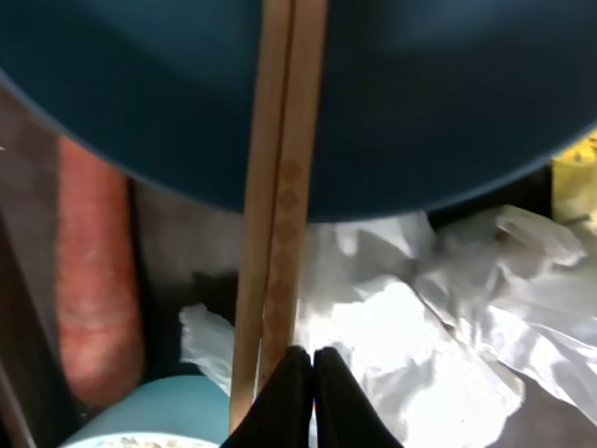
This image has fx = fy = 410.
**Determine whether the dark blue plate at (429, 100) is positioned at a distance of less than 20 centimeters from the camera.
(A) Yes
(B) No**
(A) Yes

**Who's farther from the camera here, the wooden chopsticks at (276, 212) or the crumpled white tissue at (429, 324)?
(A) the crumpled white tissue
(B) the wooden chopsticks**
(A) the crumpled white tissue

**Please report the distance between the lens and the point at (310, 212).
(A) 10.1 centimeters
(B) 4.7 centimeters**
(A) 10.1 centimeters

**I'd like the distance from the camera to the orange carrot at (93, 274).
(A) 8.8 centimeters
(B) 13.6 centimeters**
(B) 13.6 centimeters

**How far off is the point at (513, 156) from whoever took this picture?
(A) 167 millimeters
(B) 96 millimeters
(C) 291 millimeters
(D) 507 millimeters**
(B) 96 millimeters

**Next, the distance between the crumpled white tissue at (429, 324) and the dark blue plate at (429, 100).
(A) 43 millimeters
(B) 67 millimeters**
(B) 67 millimeters

